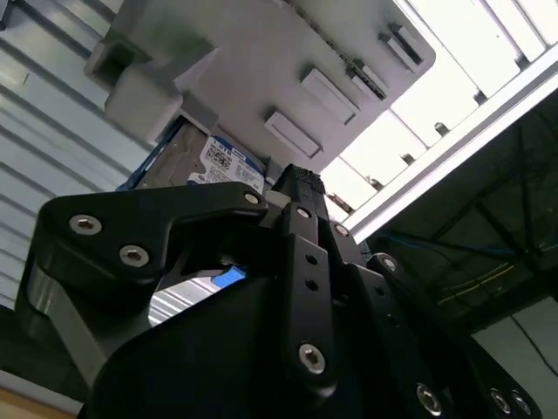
**What's the distance from my viewpoint to the fixture at <262, 71>, in cm? Roughly is fine. Format: JSON**
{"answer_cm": 29}

**Could you check which is nearer to the camera, the spot at <279, 68> or the spot at <98, 354>? Format: JSON**
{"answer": "spot at <98, 354>"}

**Check which of the spot at <98, 265> and the spot at <396, 94> is farther from the camera. Format: JSON**
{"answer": "spot at <396, 94>"}

**Camera-wise, the spot at <323, 223> or the spot at <526, 152>, which is closer? Format: JSON**
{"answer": "spot at <323, 223>"}

**How far is the spot at <279, 68> away from the spot at <98, 265>, in cm? Roughly is fine. Format: JSON**
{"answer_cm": 26}

**The spot at <502, 12> — depth, in cm? Roughly is fine. Format: JSON**
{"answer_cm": 27}

**The spot at <323, 223> is how far from the fixture at <262, 71>, in cm? Roughly is fine. Format: JSON**
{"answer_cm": 20}

